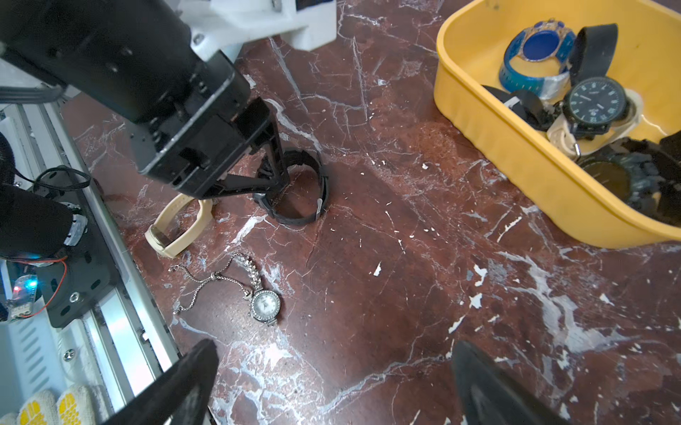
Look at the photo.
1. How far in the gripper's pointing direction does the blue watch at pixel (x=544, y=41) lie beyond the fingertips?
The approach-axis offset between the TCP and the blue watch at pixel (x=544, y=41) is 24.0 centimeters.
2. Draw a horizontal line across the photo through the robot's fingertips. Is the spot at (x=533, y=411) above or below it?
In the photo, the spot at (x=533, y=411) is below the robot's fingertips.
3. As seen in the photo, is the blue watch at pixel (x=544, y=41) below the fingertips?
No.
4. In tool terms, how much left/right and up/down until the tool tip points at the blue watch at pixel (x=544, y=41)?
In the plane normal to the approach direction, the tool must move to align with the blue watch at pixel (x=544, y=41) by 22.1 centimeters right and 12.7 centimeters up.
